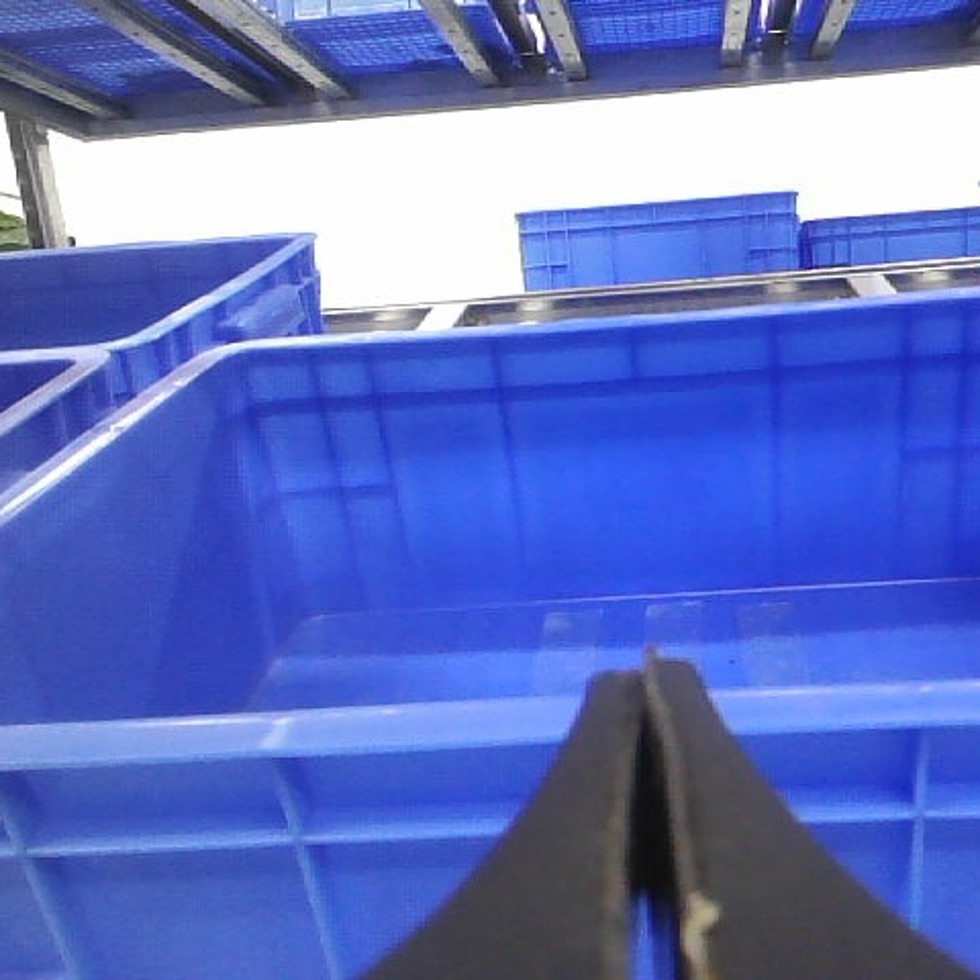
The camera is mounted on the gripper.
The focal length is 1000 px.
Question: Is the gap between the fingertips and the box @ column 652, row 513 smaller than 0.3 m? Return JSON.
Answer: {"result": false}

